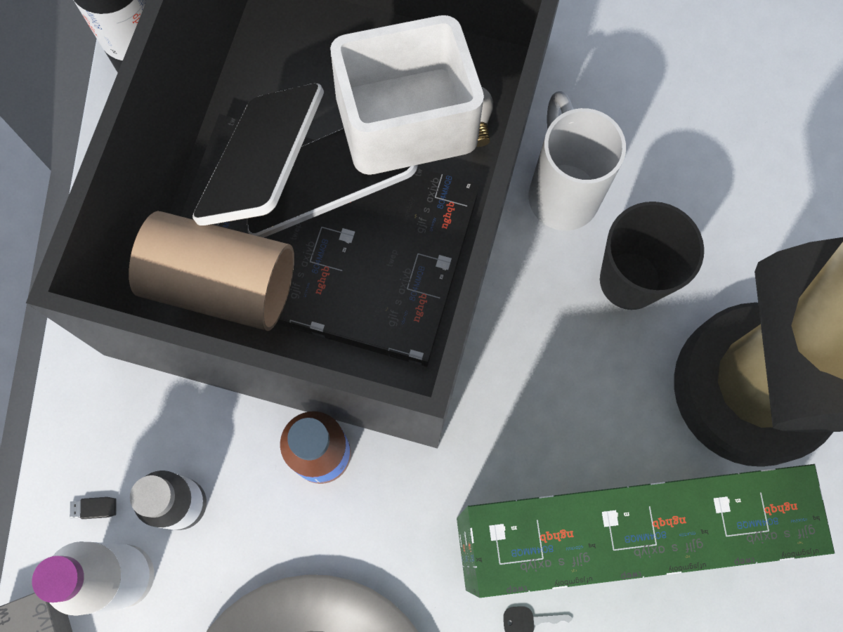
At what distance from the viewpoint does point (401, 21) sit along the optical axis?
901 millimetres

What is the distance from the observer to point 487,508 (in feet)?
2.028

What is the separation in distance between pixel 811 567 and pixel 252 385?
1.573 feet

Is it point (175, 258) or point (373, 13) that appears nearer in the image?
point (175, 258)

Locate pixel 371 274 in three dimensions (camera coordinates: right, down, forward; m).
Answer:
(-0.043, -0.035, 0.812)

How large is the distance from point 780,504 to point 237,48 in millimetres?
619

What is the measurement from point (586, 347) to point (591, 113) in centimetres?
20.1

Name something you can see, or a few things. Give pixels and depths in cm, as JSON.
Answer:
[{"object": "bin", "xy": [404, 87], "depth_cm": 77.5}, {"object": "bottle", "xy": [168, 501], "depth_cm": 69.5}]

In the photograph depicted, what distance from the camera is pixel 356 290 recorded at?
808mm

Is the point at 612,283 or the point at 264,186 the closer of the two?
the point at 264,186

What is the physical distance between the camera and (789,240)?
85.0 centimetres

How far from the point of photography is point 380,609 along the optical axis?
0.752 metres

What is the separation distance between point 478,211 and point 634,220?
14.4 centimetres

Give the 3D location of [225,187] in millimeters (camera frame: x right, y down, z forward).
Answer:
(-151, -100, 731)

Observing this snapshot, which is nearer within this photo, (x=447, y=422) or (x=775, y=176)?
(x=447, y=422)

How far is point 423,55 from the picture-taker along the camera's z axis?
2.494 ft

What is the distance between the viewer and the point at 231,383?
76.6cm

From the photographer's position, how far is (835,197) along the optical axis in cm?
86.1
